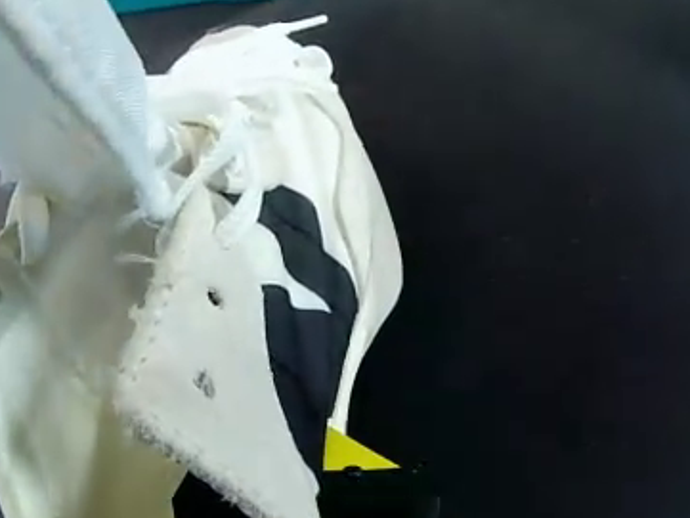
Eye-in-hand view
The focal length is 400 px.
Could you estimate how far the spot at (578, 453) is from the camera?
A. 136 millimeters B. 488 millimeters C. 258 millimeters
A
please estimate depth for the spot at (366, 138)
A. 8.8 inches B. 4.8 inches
A
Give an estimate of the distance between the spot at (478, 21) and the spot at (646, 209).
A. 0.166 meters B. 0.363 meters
A
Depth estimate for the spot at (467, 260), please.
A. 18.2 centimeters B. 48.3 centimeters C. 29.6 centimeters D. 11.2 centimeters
A
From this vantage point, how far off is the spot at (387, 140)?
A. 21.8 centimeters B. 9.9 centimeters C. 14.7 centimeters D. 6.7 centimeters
A
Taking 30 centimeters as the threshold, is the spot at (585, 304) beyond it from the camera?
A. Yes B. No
B
